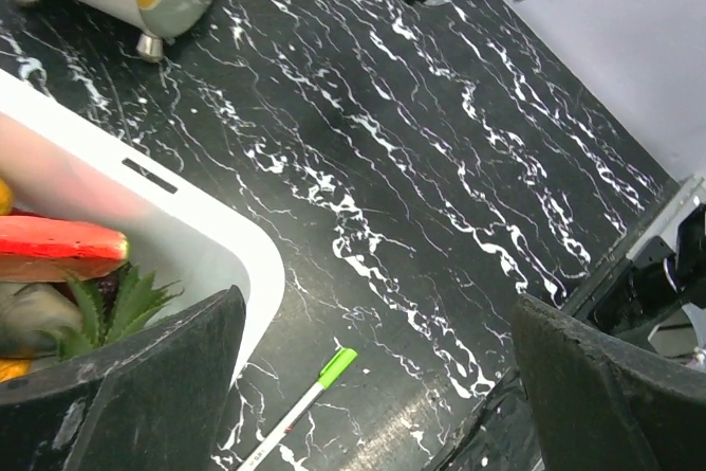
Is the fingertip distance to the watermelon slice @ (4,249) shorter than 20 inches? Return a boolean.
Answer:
true
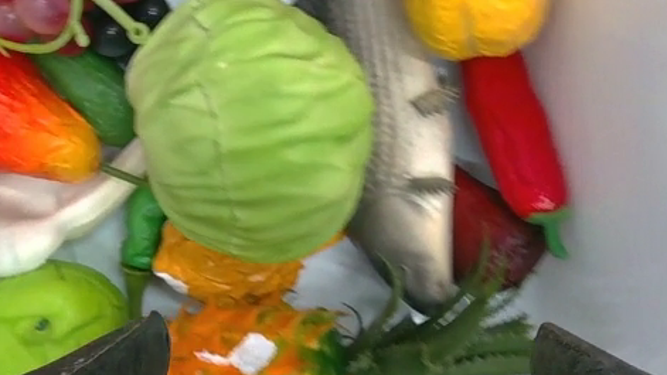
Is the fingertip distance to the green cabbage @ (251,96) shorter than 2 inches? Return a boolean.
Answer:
false
